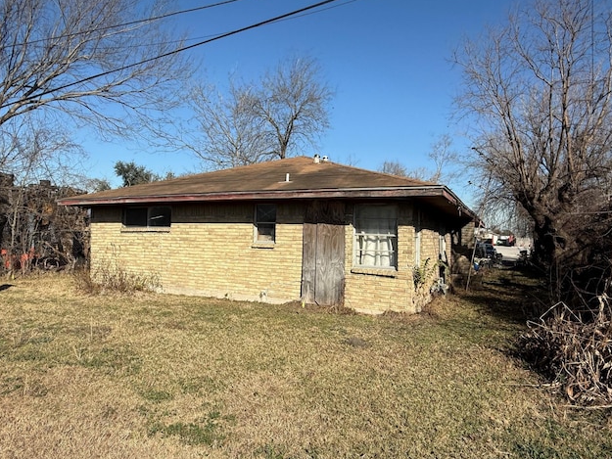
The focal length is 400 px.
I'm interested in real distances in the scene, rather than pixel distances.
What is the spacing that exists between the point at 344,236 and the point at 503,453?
605 cm

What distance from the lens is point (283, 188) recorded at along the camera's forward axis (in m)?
9.42

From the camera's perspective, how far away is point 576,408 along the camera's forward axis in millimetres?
4244

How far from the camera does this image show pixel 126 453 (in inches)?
124

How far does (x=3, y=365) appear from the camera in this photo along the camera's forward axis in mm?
5042

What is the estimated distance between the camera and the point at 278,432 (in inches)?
141

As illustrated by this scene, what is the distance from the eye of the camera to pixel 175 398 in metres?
4.24

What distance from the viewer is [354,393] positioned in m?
4.46

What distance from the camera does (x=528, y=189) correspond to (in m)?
14.9

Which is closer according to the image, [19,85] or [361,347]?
[361,347]

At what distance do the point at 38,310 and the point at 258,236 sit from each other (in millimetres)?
5048

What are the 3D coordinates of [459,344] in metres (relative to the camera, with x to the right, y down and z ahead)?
(2.50, 1.88, 6.57)

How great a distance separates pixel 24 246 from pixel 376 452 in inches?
616

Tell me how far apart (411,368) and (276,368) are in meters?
1.79

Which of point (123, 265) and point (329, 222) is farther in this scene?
point (123, 265)

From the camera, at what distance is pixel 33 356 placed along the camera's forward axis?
17.9 ft

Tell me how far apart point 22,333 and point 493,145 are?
17293mm

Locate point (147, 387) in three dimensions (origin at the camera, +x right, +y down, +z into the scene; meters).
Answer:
(-1.79, 1.77, 4.53)

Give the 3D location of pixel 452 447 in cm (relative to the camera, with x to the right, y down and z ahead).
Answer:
(124, 184, 340)

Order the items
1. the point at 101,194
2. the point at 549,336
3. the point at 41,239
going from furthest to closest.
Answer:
the point at 41,239, the point at 101,194, the point at 549,336

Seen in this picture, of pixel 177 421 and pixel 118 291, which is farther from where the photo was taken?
pixel 118 291

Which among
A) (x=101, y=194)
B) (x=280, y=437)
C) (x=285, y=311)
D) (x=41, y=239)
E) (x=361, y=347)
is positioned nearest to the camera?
(x=280, y=437)

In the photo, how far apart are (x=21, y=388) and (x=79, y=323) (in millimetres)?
3343
